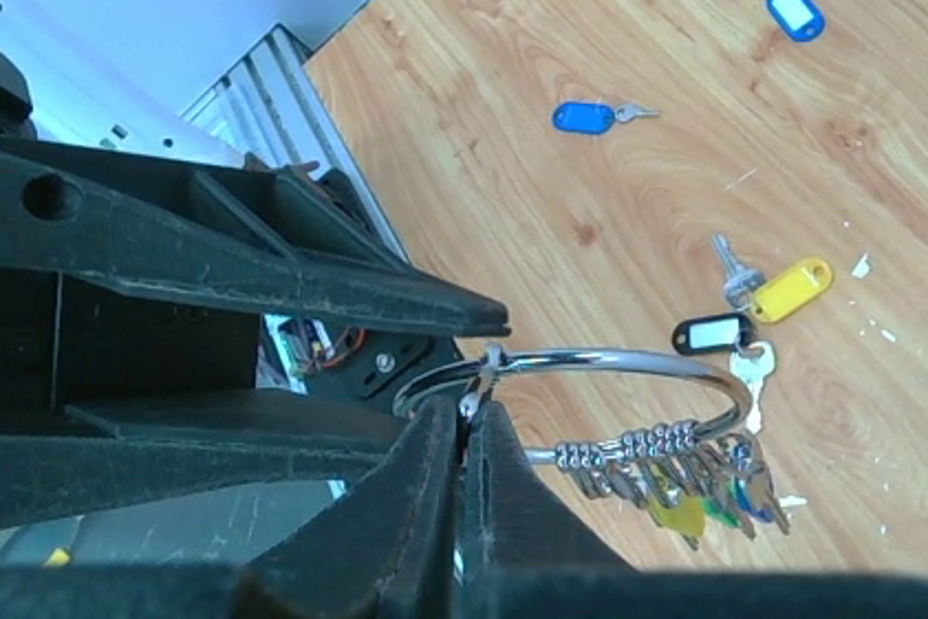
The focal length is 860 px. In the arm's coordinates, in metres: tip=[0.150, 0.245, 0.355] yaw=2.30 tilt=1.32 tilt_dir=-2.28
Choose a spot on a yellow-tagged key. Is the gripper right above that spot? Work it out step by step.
Yellow-tagged key: pixel (805, 280)
Going straight down, the gripper lands at: (811, 599)
Gap right in the image ≈ 0.022 m
Gap up in the image ≈ 0.168 m
Image right, in the arm's axes = (cos(yaw), sin(yaw)) = (cos(2.30), sin(2.30)) = (-0.666, 0.746)
Image up, in the arm's axes = (-sin(yaw), cos(yaw)) = (-0.746, -0.666)
Move = gap right * image right + gap up * image up = 0.022 * (-0.666, 0.746) + 0.168 * (-0.746, -0.666) = (-0.140, -0.095) m
Target = tip + move = (0.150, 0.245) + (-0.140, -0.095) = (0.010, 0.150) m
Length of the move = sqrt((-0.140)^2 + (-0.095)^2) = 0.169 m
Lined up (within 0.02 m)? 0.169 >= 0.02, so no
